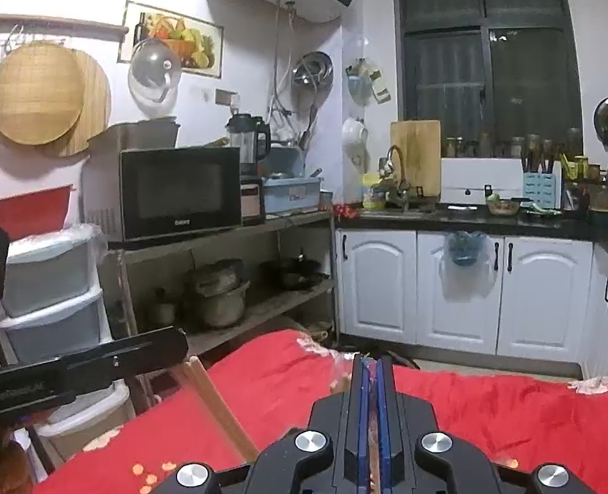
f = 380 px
Need depth of the surface at x=356, y=151 from the camera. A rough figure will do.
Answer:
224 centimeters.
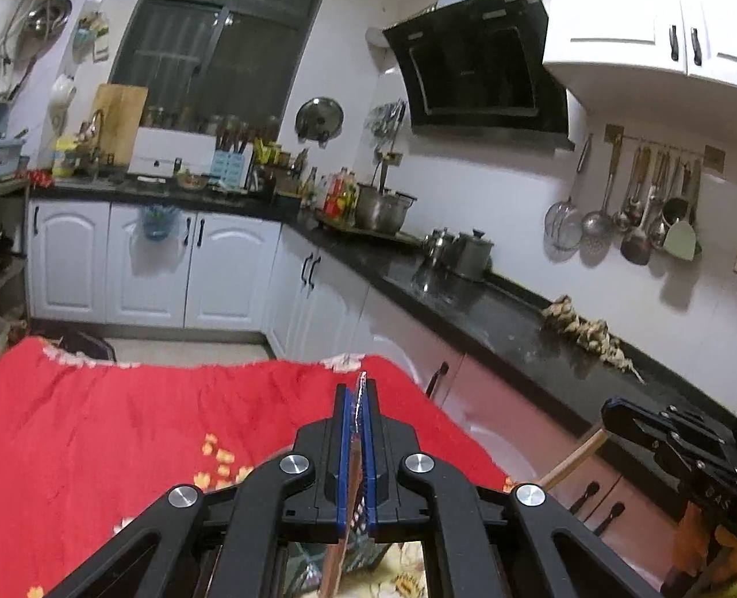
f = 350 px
Need depth of the surface at x=455, y=500 from the camera. A rough figure will do.
Answer:
6 centimeters.
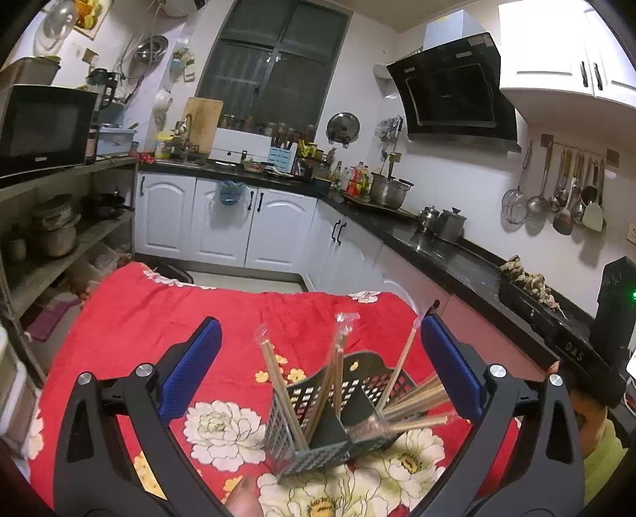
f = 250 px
Need depth of the surface at x=406, y=176 from the camera. A rough figure will do.
Answer:
166 centimeters.
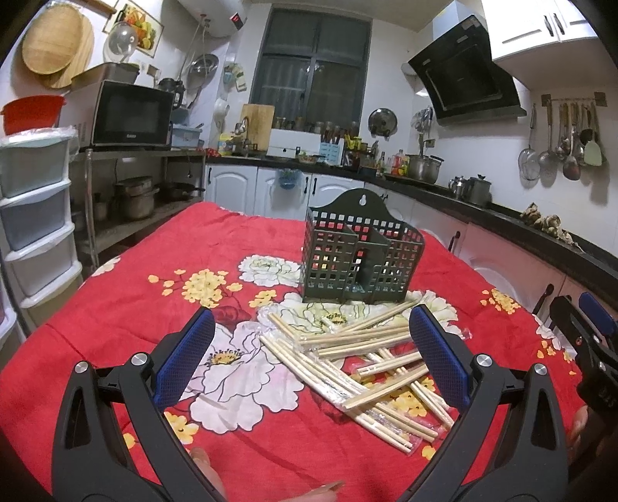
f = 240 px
Need depth of the surface at x=306, y=155 from the camera. A rough figure will do.
Answer:
201 centimeters.
